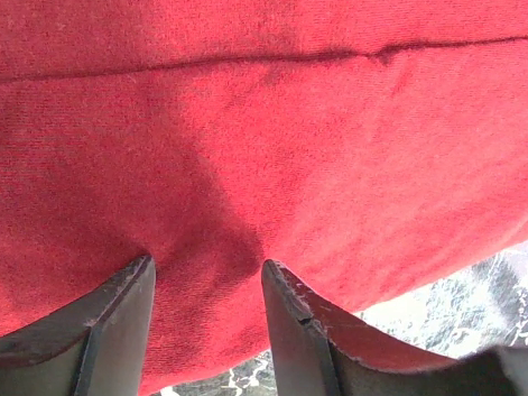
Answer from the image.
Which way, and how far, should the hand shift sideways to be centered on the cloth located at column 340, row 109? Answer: 4.5 cm to the right
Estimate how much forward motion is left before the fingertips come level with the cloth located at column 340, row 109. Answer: 3.9 cm
